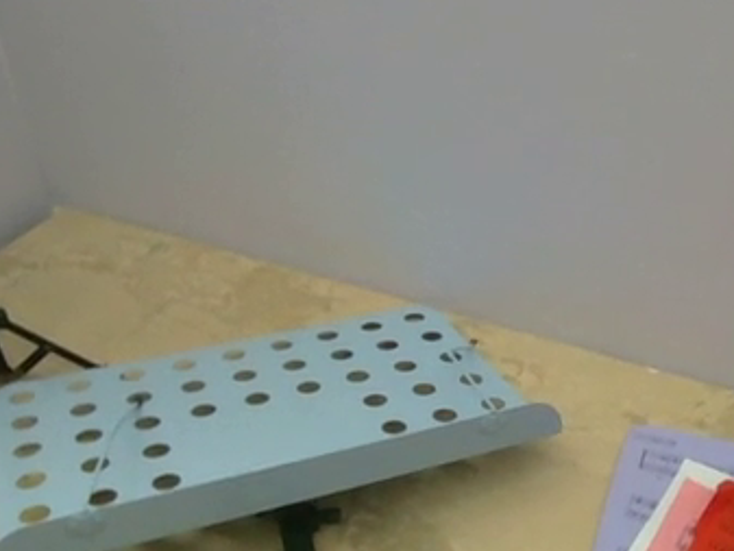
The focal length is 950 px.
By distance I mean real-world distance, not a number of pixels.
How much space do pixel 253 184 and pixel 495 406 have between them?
367 millimetres

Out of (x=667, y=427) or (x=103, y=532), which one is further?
(x=667, y=427)

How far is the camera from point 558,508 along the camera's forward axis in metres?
0.714

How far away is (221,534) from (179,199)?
43.7 centimetres

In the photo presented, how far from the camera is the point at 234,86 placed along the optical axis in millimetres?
930

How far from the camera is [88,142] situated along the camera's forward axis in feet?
3.560

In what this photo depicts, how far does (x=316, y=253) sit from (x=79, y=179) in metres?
0.311

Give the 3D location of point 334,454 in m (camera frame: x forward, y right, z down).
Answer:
(0.657, -0.021, 0.124)

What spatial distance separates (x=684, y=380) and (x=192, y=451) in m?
0.426

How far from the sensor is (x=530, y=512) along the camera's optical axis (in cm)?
71.5

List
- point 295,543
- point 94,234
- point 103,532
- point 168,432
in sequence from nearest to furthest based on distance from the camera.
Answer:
point 103,532 < point 295,543 < point 168,432 < point 94,234

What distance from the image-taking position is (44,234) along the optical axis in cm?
110.6

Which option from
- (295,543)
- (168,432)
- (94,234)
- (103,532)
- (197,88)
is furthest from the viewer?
(94,234)

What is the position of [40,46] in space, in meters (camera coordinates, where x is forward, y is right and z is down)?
(1.041, -0.323, -0.228)

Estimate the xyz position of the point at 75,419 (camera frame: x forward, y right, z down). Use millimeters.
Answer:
(778, -224, 114)

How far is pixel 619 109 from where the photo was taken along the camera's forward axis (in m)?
0.729

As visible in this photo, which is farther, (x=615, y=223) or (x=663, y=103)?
(x=615, y=223)

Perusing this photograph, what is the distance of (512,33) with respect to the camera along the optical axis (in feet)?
2.445

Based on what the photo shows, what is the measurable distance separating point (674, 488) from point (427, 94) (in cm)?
38.6

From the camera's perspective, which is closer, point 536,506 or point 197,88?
point 536,506

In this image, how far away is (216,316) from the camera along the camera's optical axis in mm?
959

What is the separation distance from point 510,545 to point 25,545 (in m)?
0.329

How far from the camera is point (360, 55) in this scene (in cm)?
83.3
